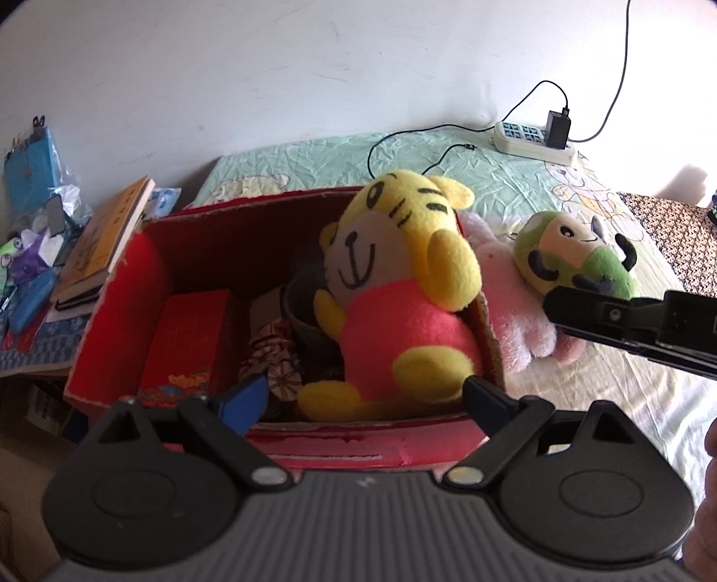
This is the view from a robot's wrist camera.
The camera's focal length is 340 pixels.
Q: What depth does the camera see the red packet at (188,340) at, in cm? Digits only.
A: 27.4
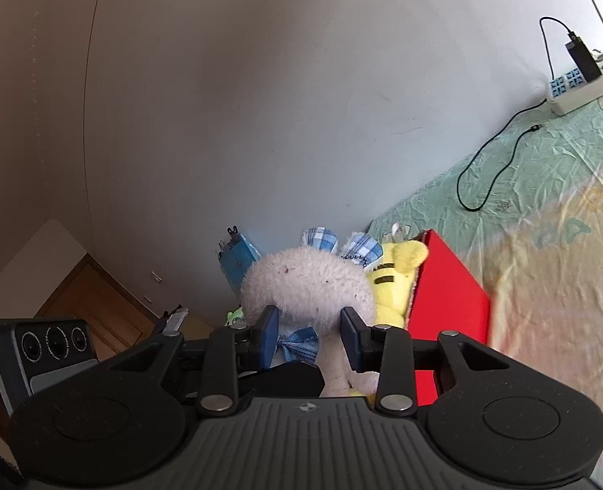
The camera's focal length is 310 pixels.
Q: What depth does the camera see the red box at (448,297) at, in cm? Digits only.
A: 25.7
